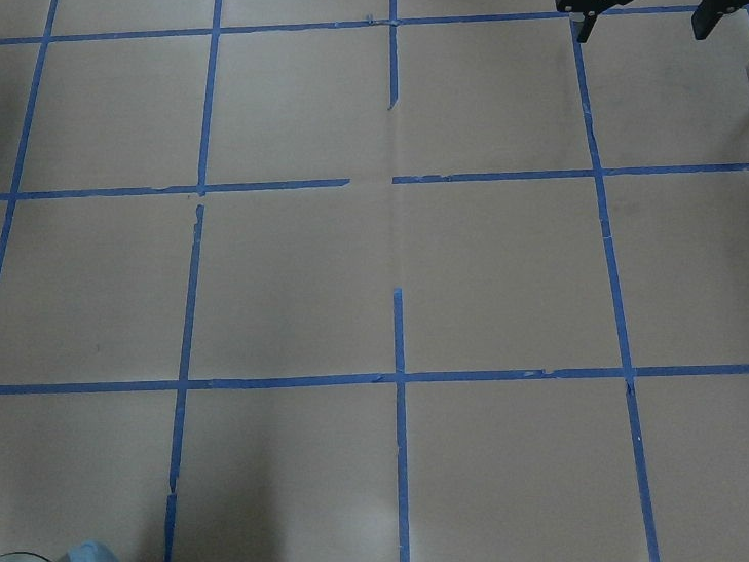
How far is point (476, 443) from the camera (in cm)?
75.0
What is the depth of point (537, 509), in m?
0.720
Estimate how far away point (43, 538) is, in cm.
73.9
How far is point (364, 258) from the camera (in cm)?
84.2
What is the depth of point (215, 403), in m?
0.782
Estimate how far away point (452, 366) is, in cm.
78.6
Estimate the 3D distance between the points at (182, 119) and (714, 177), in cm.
67.0
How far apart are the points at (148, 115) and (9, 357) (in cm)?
33.5
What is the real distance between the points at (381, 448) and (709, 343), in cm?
37.3
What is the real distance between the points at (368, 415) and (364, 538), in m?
0.119
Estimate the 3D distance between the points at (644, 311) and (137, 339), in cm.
57.4
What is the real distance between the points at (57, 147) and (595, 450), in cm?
74.4
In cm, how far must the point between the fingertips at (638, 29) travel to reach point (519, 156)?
34.0
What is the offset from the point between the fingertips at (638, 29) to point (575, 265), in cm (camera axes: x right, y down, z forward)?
2.5, 21.2, 27.1
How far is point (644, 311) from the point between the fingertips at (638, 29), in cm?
36.7
